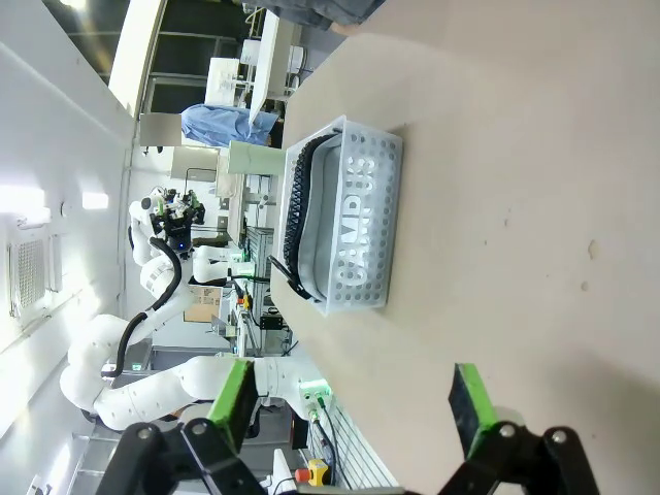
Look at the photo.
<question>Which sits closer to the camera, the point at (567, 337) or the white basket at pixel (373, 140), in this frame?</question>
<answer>the point at (567, 337)</answer>
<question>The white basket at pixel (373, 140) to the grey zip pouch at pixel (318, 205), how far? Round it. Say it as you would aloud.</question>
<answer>nine centimetres</answer>
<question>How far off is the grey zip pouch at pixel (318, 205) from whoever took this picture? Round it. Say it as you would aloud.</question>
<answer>forty-one centimetres</answer>
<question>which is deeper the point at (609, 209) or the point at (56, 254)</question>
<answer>the point at (56, 254)</answer>
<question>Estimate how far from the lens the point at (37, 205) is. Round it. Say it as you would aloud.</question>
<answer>two hundred fifty-six centimetres</answer>
